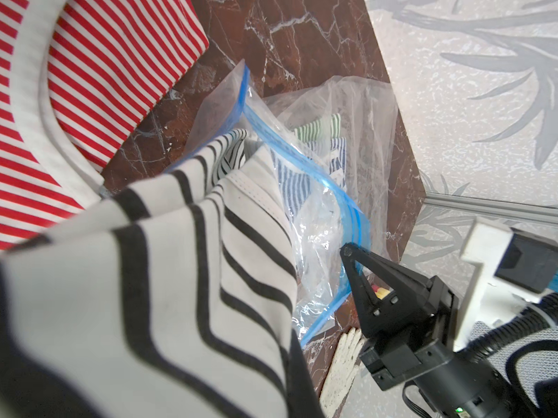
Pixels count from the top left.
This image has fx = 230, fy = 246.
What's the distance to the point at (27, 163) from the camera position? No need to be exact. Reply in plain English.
It's about 15 centimetres away.
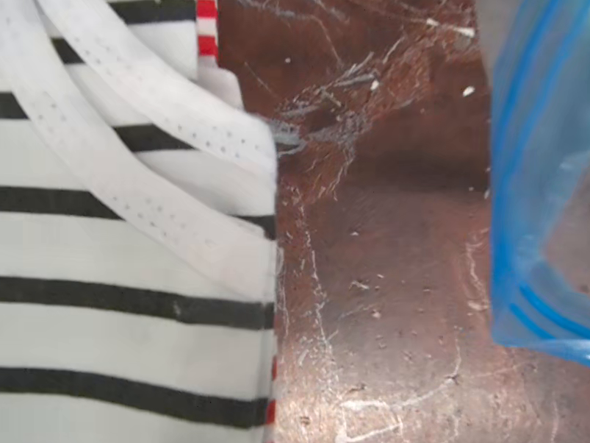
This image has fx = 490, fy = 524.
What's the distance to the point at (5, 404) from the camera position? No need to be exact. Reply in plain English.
It's about 10 centimetres away.
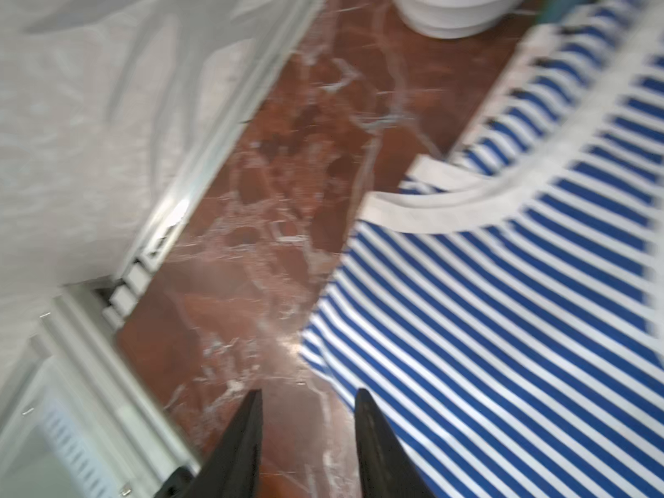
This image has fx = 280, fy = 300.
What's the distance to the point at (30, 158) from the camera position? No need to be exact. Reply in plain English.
It's about 20 centimetres away.
